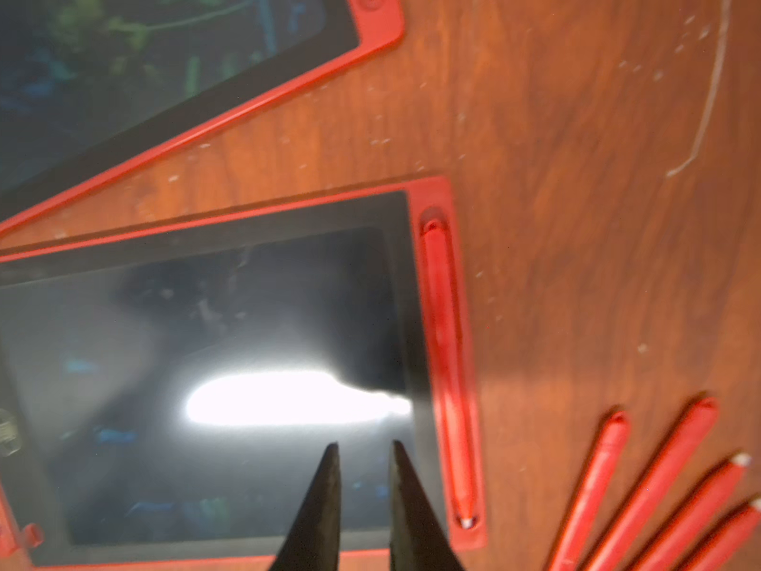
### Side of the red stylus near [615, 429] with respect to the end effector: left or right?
right

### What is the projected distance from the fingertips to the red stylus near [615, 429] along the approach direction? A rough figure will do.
approximately 1in

